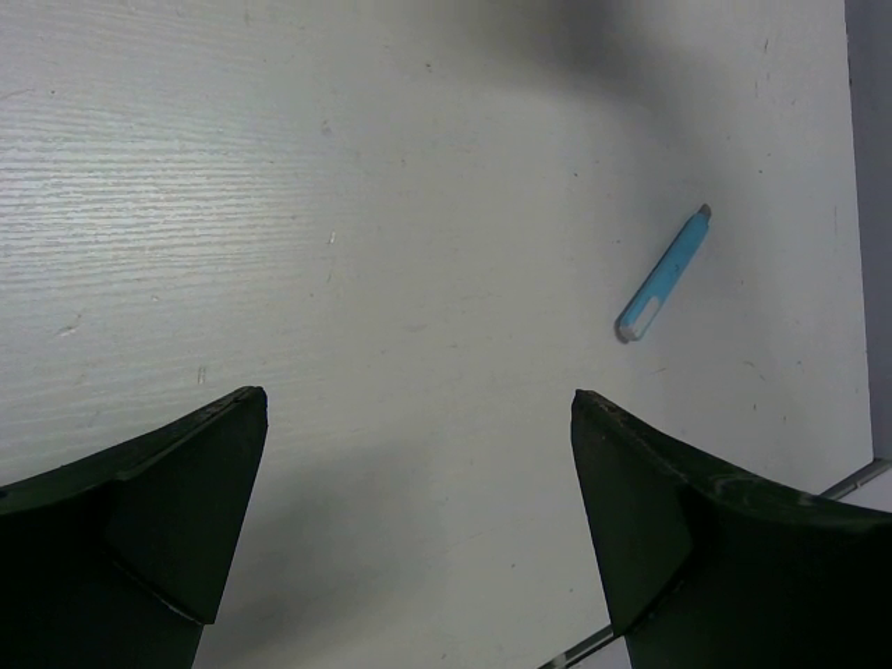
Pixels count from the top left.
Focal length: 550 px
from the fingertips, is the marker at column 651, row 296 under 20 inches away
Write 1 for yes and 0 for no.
1
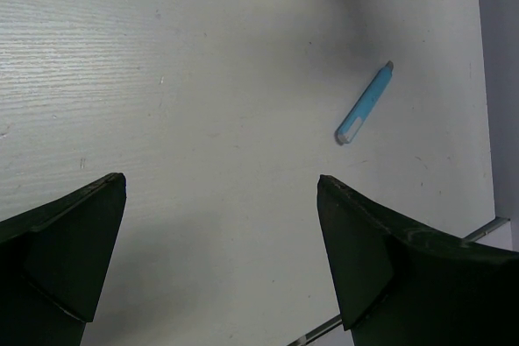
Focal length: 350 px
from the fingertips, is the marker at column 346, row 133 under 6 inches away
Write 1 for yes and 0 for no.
0
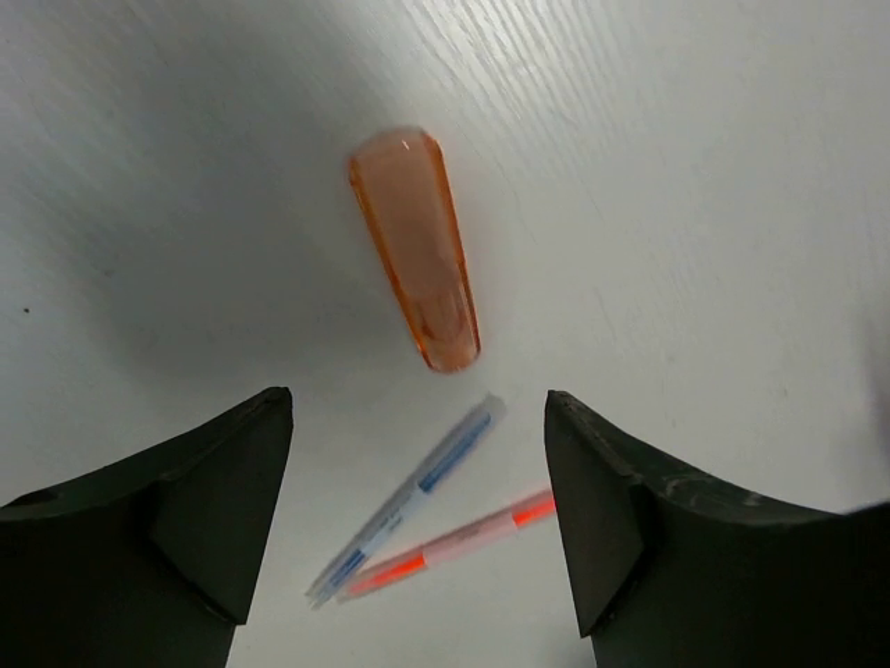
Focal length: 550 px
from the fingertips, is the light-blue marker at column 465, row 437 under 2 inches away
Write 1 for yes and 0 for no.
0
